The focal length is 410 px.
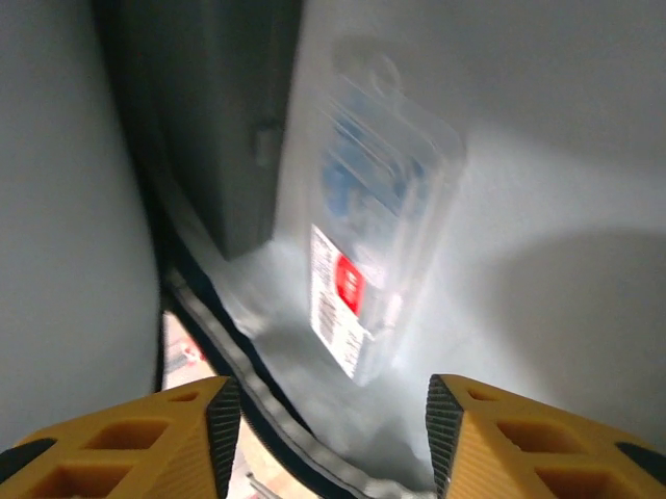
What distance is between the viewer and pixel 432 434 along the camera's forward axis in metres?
0.090

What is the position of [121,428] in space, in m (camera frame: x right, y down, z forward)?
(-0.036, 0.032, 0.071)

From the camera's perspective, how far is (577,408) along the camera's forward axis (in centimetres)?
9.6

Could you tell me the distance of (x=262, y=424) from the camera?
20.3 cm

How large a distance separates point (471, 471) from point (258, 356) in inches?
6.50

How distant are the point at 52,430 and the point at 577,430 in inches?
3.38

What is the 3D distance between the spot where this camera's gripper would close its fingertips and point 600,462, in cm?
5.2

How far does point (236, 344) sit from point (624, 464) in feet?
0.633

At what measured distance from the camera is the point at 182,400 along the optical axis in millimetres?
78

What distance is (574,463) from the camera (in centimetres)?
5.8

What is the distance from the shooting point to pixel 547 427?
0.228 feet

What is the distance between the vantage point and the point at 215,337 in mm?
231

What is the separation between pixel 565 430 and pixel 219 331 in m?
0.194

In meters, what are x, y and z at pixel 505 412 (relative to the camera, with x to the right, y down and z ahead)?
(0.031, 0.029, 0.072)

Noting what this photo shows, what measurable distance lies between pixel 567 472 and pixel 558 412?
0.015m

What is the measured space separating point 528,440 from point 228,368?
178mm

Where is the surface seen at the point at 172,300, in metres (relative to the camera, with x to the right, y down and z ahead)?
(-0.096, 0.033, 0.247)

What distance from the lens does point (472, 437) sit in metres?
0.066

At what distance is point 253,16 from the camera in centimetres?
10.5
